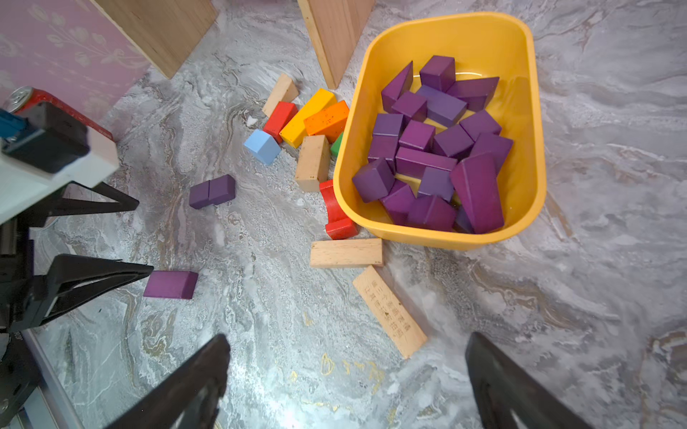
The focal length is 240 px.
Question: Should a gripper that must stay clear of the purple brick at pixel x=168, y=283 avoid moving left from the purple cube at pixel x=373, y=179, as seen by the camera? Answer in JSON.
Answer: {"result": "yes"}

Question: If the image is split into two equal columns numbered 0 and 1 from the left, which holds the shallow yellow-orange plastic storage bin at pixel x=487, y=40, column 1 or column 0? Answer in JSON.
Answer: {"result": "column 1"}

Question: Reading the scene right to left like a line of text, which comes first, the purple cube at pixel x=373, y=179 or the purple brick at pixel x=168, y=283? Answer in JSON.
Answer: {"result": "the purple cube"}

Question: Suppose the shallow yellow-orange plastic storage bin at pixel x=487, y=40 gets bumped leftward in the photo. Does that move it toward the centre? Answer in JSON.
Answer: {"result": "yes"}

